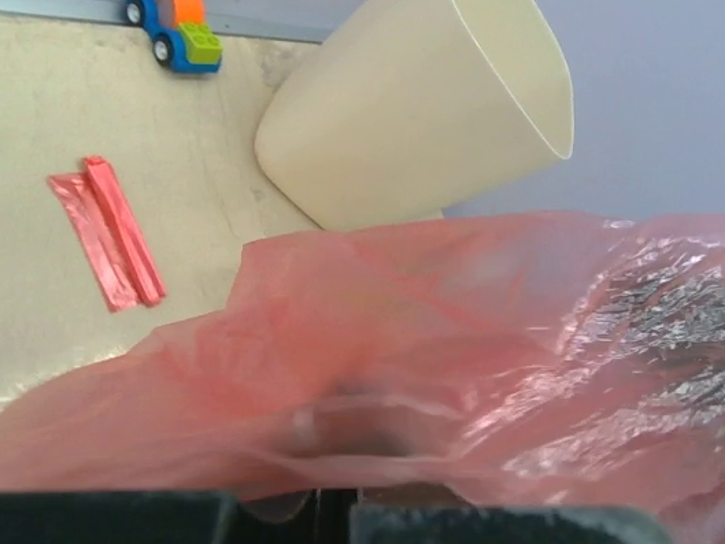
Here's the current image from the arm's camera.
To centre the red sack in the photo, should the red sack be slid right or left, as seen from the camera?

left

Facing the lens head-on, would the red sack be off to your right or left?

left

